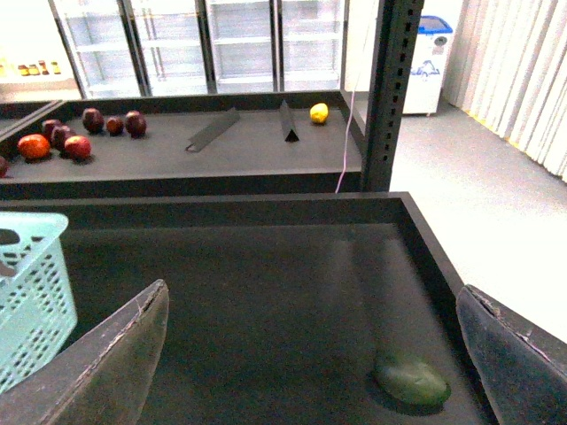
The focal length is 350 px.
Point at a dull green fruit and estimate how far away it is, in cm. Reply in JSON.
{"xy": [404, 375], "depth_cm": 45.9}
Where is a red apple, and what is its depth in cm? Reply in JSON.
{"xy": [77, 145], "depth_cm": 110.9}
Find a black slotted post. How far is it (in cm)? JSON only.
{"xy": [399, 17], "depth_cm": 59.6}
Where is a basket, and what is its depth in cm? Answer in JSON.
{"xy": [38, 314], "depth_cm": 47.8}
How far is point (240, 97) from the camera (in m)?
1.44
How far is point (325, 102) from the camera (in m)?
1.45
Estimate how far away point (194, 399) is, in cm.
48.0
